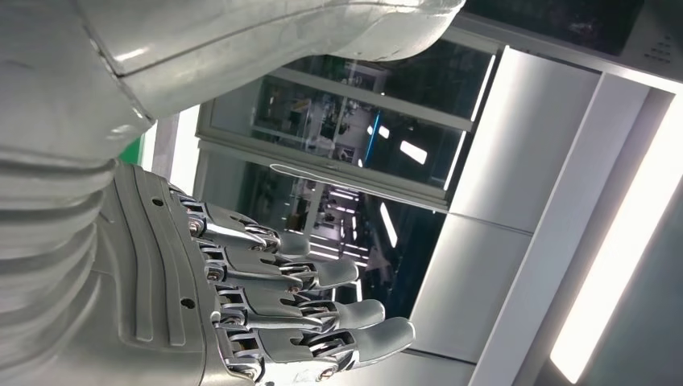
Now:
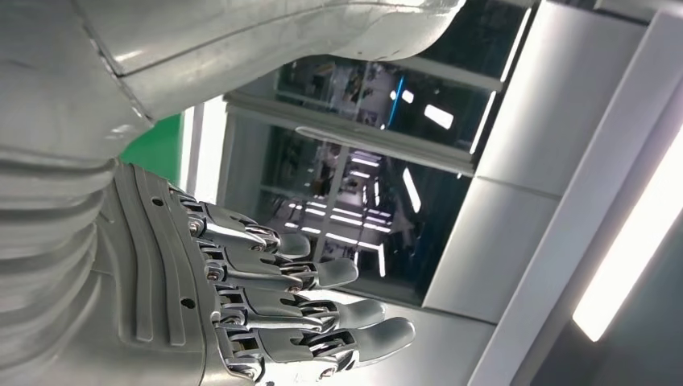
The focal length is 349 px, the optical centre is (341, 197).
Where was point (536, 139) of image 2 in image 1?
[506, 177]
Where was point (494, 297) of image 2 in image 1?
[472, 335]
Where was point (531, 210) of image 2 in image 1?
[505, 246]
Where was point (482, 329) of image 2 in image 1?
[462, 368]
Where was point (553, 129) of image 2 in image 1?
[522, 167]
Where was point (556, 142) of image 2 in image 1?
[526, 180]
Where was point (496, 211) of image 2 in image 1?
[471, 247]
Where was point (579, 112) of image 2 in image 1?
[546, 152]
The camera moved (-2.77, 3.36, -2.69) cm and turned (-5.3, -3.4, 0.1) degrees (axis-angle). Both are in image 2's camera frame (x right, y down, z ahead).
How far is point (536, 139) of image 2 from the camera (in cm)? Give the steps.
In image 1: (506, 177)
Lens distortion: small
Without the rotation = (506, 177) rotated by (5.3, 3.4, -0.1) degrees = (534, 143)
Disparity in y = 143 − 139 = 4 px, too small to triangulate
Estimated depth ≈ 244.8 cm
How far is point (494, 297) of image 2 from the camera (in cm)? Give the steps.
In image 1: (472, 335)
Lens distortion: small
Without the rotation = (472, 335) rotated by (5.3, 3.4, -0.1) degrees = (492, 301)
Disparity in y = 301 − 297 = 4 px, too small to triangulate
Estimated depth ≈ 284.7 cm
